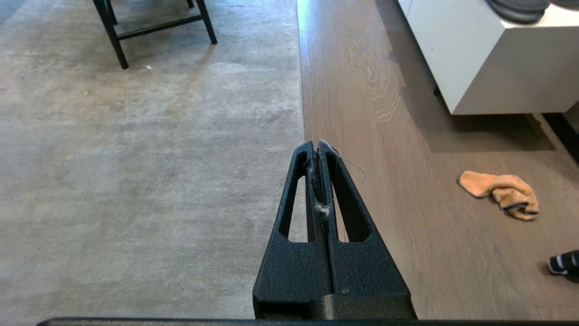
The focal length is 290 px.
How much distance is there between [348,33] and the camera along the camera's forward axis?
54.46 inches

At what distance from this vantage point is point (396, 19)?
145.8 cm

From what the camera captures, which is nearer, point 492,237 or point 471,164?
point 492,237

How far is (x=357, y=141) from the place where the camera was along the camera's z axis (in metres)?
1.022

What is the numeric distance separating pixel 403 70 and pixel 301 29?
1.700ft

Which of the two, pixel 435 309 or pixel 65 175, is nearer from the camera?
pixel 435 309

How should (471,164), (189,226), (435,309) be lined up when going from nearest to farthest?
(435,309), (189,226), (471,164)

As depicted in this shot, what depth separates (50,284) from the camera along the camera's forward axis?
0.760 meters

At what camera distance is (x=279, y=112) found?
109.4 cm

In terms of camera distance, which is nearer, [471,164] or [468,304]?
[468,304]

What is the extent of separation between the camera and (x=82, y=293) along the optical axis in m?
0.748

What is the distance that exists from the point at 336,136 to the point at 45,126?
3.448ft

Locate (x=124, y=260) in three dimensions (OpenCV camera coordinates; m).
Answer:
(-0.450, 0.249, 0.793)

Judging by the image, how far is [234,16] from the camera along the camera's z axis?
1.464m

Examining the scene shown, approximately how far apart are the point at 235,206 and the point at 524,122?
42.66 inches

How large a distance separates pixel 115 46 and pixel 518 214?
1.542 m

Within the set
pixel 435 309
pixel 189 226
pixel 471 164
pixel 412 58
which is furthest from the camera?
pixel 412 58

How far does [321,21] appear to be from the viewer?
1.437 metres

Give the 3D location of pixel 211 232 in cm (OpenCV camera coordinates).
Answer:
(-22.4, 18.1, 83.3)

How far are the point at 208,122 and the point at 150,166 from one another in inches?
9.93

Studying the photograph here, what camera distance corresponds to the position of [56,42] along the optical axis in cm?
135.1

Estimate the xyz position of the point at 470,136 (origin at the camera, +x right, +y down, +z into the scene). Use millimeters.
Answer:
(636, -113, 1033)

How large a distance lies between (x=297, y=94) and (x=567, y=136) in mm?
949
